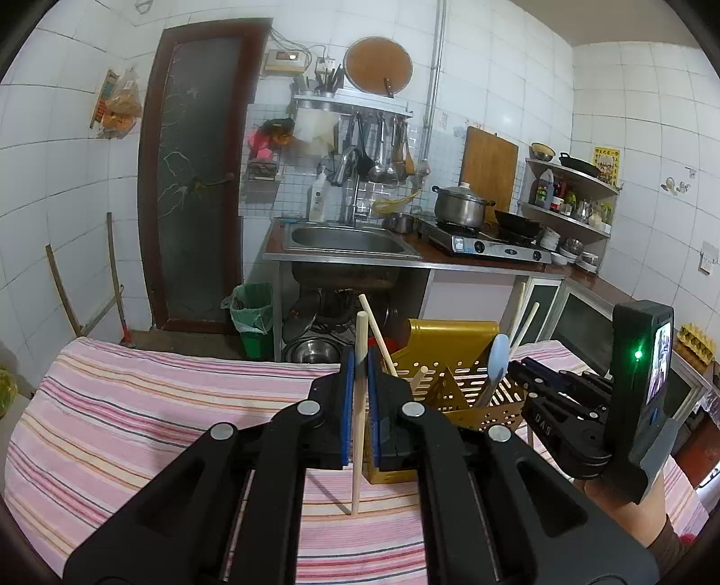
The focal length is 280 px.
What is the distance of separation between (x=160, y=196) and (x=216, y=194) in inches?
13.86

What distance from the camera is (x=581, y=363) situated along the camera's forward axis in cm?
45.7

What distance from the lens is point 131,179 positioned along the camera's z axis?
106.7 centimetres

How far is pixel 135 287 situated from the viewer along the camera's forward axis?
4.350 ft

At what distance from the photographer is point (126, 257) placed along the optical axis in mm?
1229

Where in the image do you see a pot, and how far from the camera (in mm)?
(464,207), 1141 mm

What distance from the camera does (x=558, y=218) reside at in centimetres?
161.6

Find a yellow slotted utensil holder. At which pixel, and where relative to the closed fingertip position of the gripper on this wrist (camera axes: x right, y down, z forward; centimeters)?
[455, 383], offset (9.7, 6.3, 12.8)

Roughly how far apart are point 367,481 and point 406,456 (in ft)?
0.813

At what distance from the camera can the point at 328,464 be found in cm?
6.1

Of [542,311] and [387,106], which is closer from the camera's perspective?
[387,106]

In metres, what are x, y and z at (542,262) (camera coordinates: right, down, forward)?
(0.967, -0.131, 1.245)

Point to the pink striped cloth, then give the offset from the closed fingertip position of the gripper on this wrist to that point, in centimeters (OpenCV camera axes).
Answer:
(158,405), offset (-26.0, 11.9, 13.4)

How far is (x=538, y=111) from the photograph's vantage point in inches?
54.61

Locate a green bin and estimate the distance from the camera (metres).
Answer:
(254,320), 1.144 metres

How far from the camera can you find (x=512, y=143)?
1.446m

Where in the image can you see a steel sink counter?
(347, 243)

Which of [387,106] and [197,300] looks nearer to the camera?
[387,106]

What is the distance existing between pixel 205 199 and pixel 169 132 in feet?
1.504

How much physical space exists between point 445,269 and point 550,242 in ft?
3.823

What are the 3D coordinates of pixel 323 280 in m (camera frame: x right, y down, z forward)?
(-0.135, -0.025, 1.031)

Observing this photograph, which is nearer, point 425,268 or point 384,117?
point 425,268

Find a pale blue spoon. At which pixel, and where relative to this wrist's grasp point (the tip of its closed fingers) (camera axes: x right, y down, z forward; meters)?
(500,356), offset (0.149, 0.039, 0.131)
